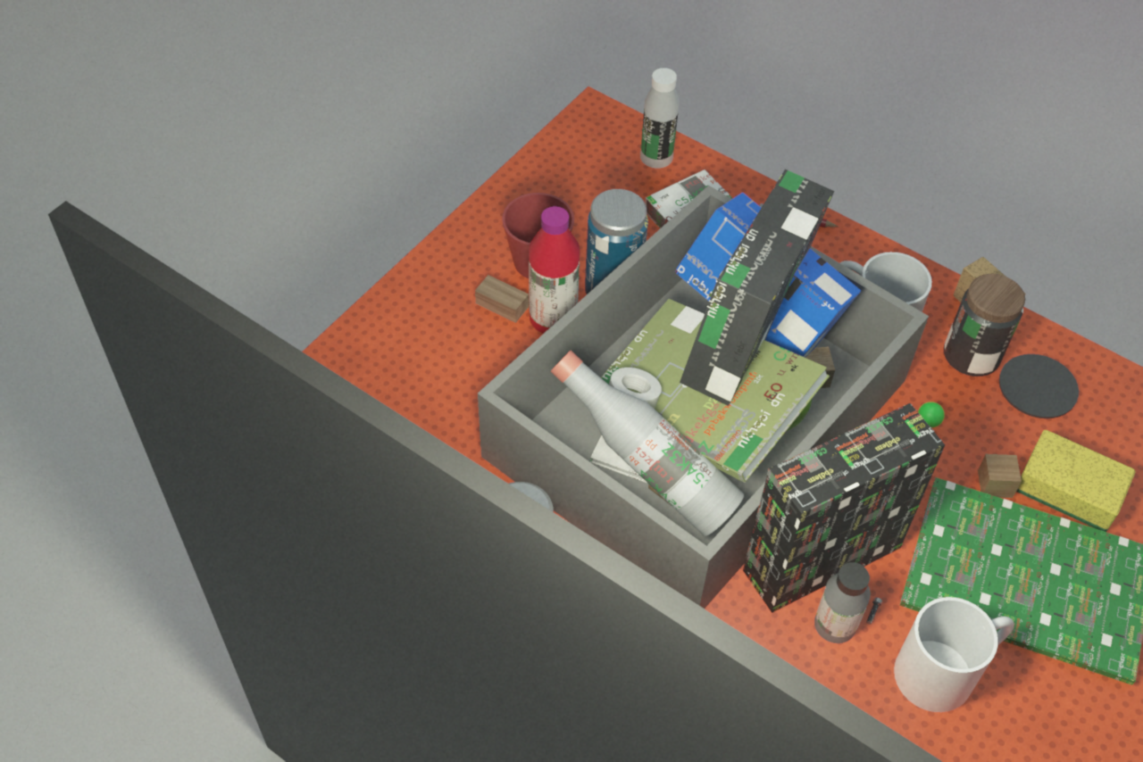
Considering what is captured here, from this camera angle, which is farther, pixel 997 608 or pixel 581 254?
pixel 581 254

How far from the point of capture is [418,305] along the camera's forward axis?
5.423ft

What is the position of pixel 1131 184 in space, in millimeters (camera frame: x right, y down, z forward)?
(1179, -414, 2903)

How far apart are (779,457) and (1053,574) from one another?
12.23 inches

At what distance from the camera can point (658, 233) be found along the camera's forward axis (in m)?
1.569

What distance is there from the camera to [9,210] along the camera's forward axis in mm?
2789

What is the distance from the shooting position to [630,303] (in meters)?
1.596

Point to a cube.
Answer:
(999, 475)

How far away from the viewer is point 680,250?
162.8 centimetres

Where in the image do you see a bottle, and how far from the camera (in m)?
(553, 270), 1.536 m

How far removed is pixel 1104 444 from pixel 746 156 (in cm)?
149.5

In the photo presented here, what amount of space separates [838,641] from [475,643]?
0.392 meters

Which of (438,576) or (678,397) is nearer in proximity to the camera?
(438,576)

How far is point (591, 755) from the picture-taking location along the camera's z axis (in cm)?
124.8

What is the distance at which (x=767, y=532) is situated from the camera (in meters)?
1.349

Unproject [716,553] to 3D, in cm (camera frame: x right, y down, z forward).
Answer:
(14.0, 16.6, 132.8)

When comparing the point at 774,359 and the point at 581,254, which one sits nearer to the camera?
the point at 774,359

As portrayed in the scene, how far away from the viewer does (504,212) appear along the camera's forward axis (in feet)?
5.383

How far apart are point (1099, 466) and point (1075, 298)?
4.322 ft
